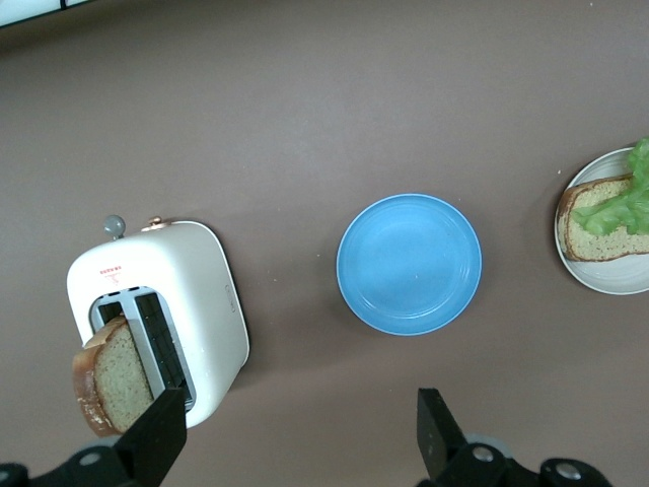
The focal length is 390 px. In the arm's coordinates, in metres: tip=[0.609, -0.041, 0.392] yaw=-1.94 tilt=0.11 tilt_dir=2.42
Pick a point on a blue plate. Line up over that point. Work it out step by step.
Blue plate: at (409, 264)
Where the gripper would land: (331, 238)
Error right in the image ≈ 0.109 m
Error up in the image ≈ -0.037 m
Image right, in the arm's axes = (cos(yaw), sin(yaw)) = (cos(-1.94), sin(-1.94)) = (-0.361, -0.933)
Image up, in the arm's axes = (-sin(yaw), cos(yaw)) = (0.933, -0.361)
Move = error right · image right + error up · image up = 0.109 · (-0.361, -0.933) + (-0.037) · (0.933, -0.361) = (-0.074, -0.088) m
New position = tip + move = (0.609, -0.041) + (-0.074, -0.088) = (0.535, -0.129) m
Distance to move = √((-0.074)² + (-0.088)²) = 0.115 m
Lined up before the move (within 0.02 m)? 0.115 ≥ 0.02, so no
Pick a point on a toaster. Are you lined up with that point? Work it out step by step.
Toaster: at (163, 276)
Where the gripper would land: (331, 238)
Error right in the image ≈ -0.171 m
Error up in the image ≈ -0.010 m
Image right, in the arm's axes = (cos(yaw), sin(yaw)) = (cos(-1.94), sin(-1.94)) = (-0.361, -0.933)
Image up, in the arm's axes = (-sin(yaw), cos(yaw)) = (0.933, -0.361)
Move = error right · image right + error up · image up = -0.171 · (-0.361, -0.933) + (-0.010) · (0.933, -0.361) = (0.052, 0.163) m
New position = tip + move = (0.609, -0.041) + (0.052, 0.163) = (0.661, 0.122) m
Distance to move = √(0.052² + 0.163²) = 0.171 m
Lined up (within 0.02 m)? 0.171 ≥ 0.02, so no
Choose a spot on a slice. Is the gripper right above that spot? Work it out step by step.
Slice: at (112, 385)
Where the gripper would land: (331, 238)
Error right in the image ≈ -0.208 m
Error up in the image ≈ -0.105 m
Image right, in the arm's axes = (cos(yaw), sin(yaw)) = (cos(-1.94), sin(-1.94)) = (-0.361, -0.933)
Image up, in the arm's axes = (-sin(yaw), cos(yaw)) = (0.933, -0.361)
Move = error right · image right + error up · image up = -0.208 · (-0.361, -0.933) + (-0.105) · (0.933, -0.361) = (-0.023, 0.232) m
New position = tip + move = (0.609, -0.041) + (-0.023, 0.232) = (0.586, 0.191) m
Distance to move = √((-0.023)² + 0.232²) = 0.233 m
Lined up (within 0.02 m)? 0.233 ≥ 0.02, so no
